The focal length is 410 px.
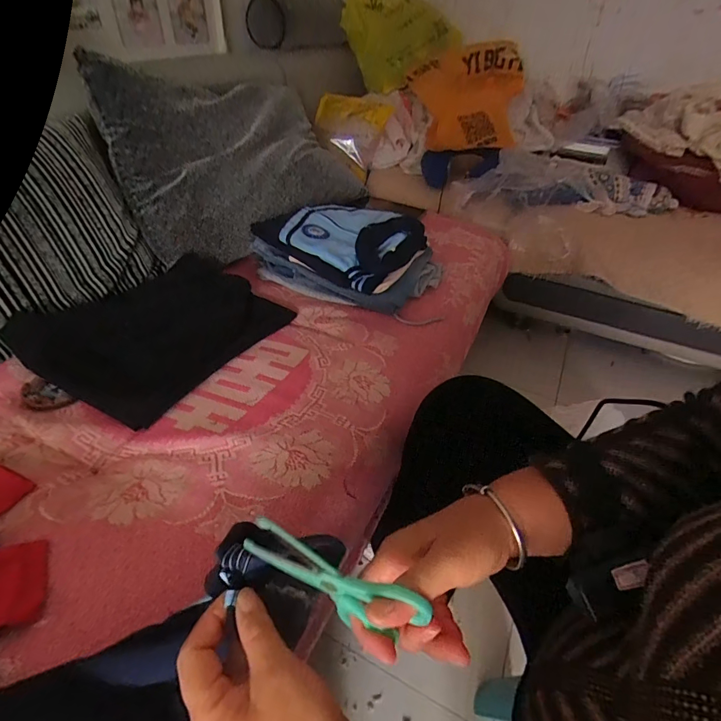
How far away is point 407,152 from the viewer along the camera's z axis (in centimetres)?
141.1

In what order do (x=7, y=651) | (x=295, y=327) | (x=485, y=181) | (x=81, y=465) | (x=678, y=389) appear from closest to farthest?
(x=7, y=651)
(x=81, y=465)
(x=295, y=327)
(x=485, y=181)
(x=678, y=389)

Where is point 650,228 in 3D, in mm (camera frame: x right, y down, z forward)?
(856, -391, 1220)

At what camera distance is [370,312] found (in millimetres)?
760

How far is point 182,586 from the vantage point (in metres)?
0.40

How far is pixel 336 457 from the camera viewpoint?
0.53 meters

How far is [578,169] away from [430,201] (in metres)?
0.51

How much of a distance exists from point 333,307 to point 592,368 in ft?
3.27

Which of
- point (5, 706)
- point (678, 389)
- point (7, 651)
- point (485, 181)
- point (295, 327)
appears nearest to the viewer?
point (5, 706)

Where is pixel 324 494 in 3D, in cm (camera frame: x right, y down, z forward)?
(-4.3, 16.2, 49.9)

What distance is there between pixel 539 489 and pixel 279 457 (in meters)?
0.31

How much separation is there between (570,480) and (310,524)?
29.3 centimetres

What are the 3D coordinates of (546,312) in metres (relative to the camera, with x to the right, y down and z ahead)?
(0.608, -0.156, 1.347)

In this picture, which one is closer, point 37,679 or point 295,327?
point 37,679

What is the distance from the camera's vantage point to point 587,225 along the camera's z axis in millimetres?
1187

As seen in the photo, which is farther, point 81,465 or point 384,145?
point 384,145

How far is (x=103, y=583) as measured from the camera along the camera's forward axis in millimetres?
395

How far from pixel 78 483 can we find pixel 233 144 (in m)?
0.77

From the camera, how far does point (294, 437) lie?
535 millimetres

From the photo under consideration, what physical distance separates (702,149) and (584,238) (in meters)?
0.53

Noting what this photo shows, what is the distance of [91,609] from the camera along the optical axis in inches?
14.86

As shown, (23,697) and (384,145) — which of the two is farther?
(384,145)

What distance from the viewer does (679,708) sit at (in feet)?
0.54
